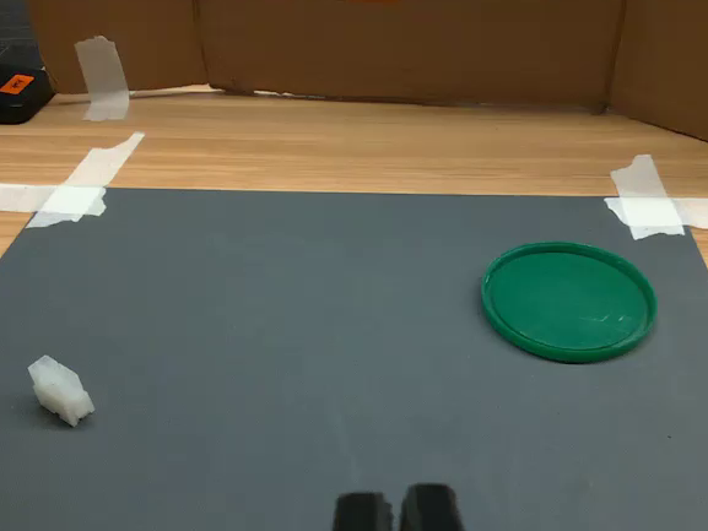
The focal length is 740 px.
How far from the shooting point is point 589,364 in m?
0.36

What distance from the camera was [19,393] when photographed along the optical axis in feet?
1.17

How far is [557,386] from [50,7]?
454 millimetres

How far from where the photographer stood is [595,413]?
333 millimetres

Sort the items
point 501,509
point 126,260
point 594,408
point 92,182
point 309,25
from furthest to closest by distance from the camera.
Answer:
point 309,25, point 92,182, point 126,260, point 594,408, point 501,509

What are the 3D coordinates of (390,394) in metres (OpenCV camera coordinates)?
(0.017, 0.060, 0.346)

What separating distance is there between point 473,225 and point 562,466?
0.18 metres

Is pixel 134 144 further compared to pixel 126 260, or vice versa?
pixel 134 144

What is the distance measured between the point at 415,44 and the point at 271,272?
0.23 metres

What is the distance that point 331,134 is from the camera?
0.55m

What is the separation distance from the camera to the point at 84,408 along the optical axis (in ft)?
1.10

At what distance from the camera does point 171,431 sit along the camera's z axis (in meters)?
0.33

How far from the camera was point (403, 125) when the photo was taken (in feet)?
1.82

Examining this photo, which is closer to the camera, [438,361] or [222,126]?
[438,361]

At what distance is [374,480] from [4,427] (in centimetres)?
16.8

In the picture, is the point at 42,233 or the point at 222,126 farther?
the point at 222,126

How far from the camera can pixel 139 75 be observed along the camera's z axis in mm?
595

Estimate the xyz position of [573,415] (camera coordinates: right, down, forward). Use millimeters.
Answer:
(98, 67, 332)

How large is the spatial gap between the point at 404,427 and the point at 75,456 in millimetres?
142

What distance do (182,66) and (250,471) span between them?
1.254ft

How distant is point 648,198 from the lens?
46.7 cm

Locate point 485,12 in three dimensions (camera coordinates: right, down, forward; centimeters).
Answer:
(9.4, -18.1, 53.4)

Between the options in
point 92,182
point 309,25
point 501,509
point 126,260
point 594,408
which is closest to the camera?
point 501,509
